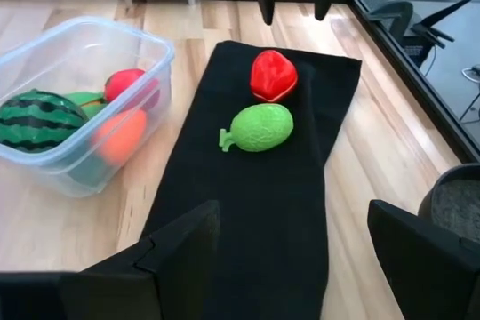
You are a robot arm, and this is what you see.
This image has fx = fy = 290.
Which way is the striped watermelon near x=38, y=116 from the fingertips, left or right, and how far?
left: 18.9 cm
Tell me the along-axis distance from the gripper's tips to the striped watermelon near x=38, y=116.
12.2 cm
